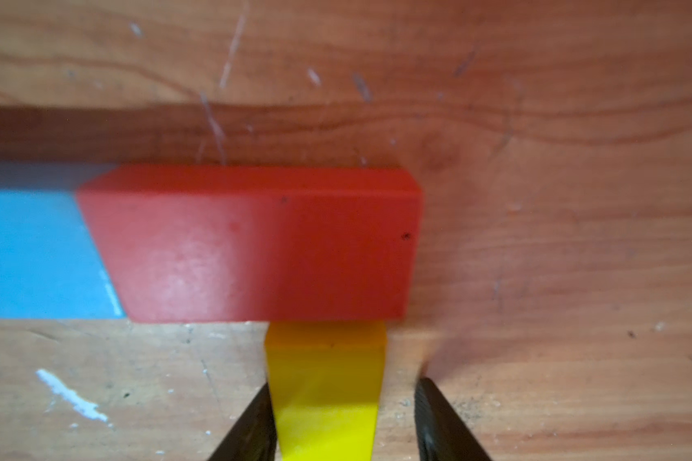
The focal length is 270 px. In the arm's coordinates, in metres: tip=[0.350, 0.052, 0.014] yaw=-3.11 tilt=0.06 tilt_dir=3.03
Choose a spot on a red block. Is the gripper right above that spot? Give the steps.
Red block: at (262, 245)
Spot straight below the gripper: (351, 396)
Gap right in the picture ~ -0.018 m
Gap up in the picture ~ 0.063 m
Picture right, in the arm's axes = (cos(yaw), sin(yaw)) = (cos(-3.11), sin(-3.11)) = (-1.000, -0.032)
Picture up, in the arm's axes = (-sin(yaw), cos(yaw)) = (0.032, -1.000)
Move = gap right * picture right + gap up * picture up = -0.018 * (-1.000, -0.032) + 0.063 * (0.032, -1.000) = (0.020, -0.062) m
Target = tip + move = (0.350, 0.052) + (0.020, -0.062) = (0.370, -0.010) m
Distance to move = sqrt(0.020**2 + (-0.062)**2) = 0.065 m
Lined up (within 0.02 m)? 0.065 >= 0.02, so no
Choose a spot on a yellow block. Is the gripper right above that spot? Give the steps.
Yellow block: at (326, 406)
Spot straight below the gripper: (351, 396)
Gap right in the picture ~ -0.008 m
Gap up in the picture ~ 0.015 m (as if seen from straight overhead; perspective puts the point's pixel below the landing spot)
Picture right, in the arm's axes = (cos(yaw), sin(yaw)) = (cos(-3.11), sin(-3.11)) = (-1.000, -0.032)
Picture up, in the arm's axes = (-sin(yaw), cos(yaw)) = (0.032, -1.000)
Move = gap right * picture right + gap up * picture up = -0.008 * (-1.000, -0.032) + 0.015 * (0.032, -1.000) = (0.008, -0.015) m
Target = tip + move = (0.350, 0.052) + (0.008, -0.015) = (0.358, 0.037) m
Distance to move = sqrt(0.008**2 + (-0.015)**2) = 0.017 m
Lined up (within 0.02 m)? 0.017 < 0.02, so yes
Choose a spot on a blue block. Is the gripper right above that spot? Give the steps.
Blue block: at (28, 255)
Spot straight below the gripper: (351, 396)
Gap right in the picture ~ -0.062 m
Gap up in the picture ~ 0.062 m
Picture right, in the arm's axes = (cos(yaw), sin(yaw)) = (cos(-3.11), sin(-3.11)) = (-1.000, -0.032)
Picture up, in the arm's axes = (-sin(yaw), cos(yaw)) = (0.032, -1.000)
Move = gap right * picture right + gap up * picture up = -0.062 * (-1.000, -0.032) + 0.062 * (0.032, -1.000) = (0.064, -0.060) m
Target = tip + move = (0.350, 0.052) + (0.064, -0.060) = (0.414, -0.008) m
Distance to move = sqrt(0.064**2 + (-0.060)**2) = 0.088 m
Lined up (within 0.02 m)? 0.088 >= 0.02, so no
